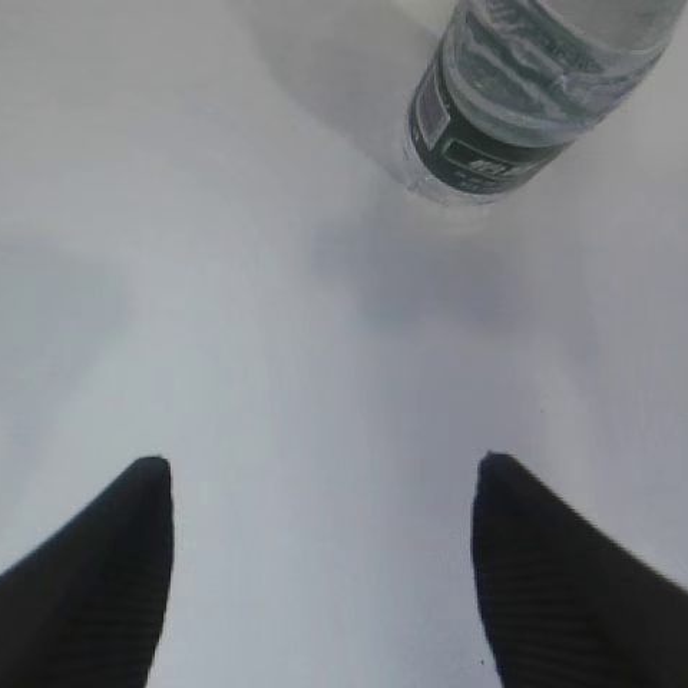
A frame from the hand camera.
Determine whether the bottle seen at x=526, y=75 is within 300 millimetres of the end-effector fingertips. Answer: yes
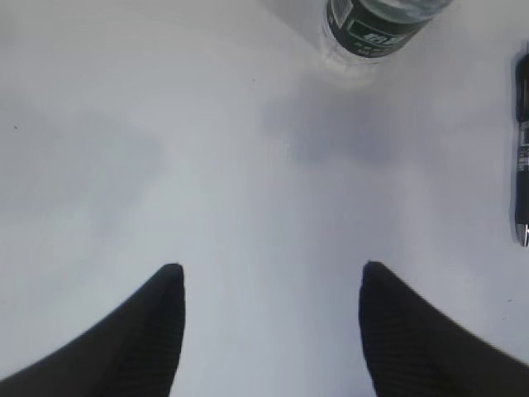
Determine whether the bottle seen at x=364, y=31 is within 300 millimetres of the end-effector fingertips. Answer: yes
